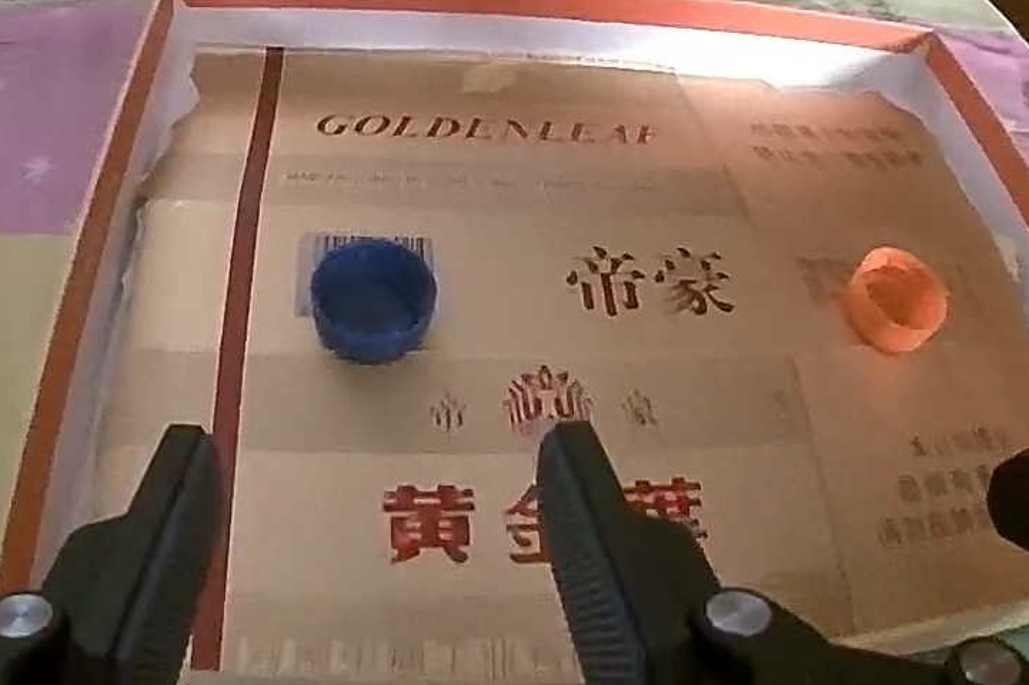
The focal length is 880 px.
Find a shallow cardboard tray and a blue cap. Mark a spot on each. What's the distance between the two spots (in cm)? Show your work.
Shallow cardboard tray: pixel (97, 223), depth ≈ 21.4 cm
Blue cap: pixel (371, 294), depth ≈ 21.4 cm
Gap in the image plane ≈ 7.2 cm
Depth gap = 21.4 - 21.4 = 0.0 cm
Straight-line distance = √(gap in the image plane² + depth gap²) = √(7.2² + 0.0²) = 7.2 cm
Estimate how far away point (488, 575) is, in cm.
18.0
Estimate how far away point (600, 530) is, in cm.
9.2
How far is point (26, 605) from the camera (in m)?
0.076
